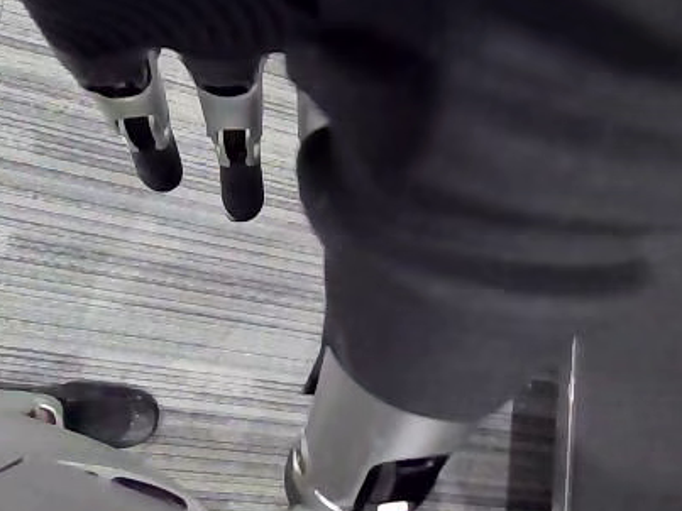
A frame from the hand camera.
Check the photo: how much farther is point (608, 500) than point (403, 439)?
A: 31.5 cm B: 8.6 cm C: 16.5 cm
A
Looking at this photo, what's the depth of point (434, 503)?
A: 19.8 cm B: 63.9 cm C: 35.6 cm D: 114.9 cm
B
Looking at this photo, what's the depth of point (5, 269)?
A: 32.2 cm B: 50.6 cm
B
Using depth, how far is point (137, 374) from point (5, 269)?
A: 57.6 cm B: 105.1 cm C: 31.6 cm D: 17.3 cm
D
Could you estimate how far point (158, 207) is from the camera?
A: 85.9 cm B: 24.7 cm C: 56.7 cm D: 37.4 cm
C
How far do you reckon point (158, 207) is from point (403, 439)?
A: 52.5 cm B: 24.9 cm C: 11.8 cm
A
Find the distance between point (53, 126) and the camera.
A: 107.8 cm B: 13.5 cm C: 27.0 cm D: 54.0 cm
D
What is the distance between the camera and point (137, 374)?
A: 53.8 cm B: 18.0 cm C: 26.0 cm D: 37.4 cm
A
